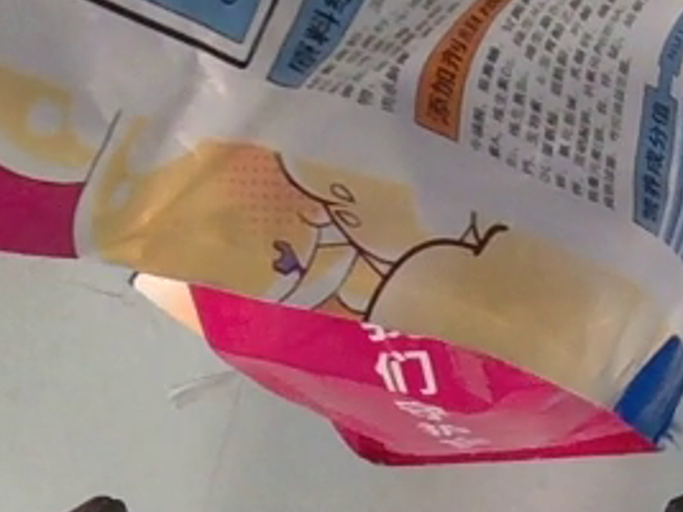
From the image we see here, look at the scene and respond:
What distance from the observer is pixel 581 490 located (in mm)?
380

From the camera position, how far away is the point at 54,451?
46.5cm

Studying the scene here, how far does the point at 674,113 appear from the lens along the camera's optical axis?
27.1 centimetres

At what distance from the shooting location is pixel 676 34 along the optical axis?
0.270m

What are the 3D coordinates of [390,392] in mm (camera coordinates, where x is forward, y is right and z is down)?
(299, 14, 38)

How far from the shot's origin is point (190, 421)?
1.457 feet

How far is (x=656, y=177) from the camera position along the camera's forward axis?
10.38 inches

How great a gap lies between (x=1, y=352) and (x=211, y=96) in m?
0.327

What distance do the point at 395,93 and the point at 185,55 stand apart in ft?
0.181

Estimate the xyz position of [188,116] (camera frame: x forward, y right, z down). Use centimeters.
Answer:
(18.9, -2.5, -2.3)

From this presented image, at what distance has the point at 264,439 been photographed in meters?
0.431

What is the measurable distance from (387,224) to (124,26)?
68mm

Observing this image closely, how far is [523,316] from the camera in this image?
23.4cm

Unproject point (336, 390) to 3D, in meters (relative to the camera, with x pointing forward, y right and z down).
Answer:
(0.310, -0.001, 0.038)

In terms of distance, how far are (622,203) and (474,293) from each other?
5.2 centimetres

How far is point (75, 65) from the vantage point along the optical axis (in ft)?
0.558

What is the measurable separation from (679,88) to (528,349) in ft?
0.277
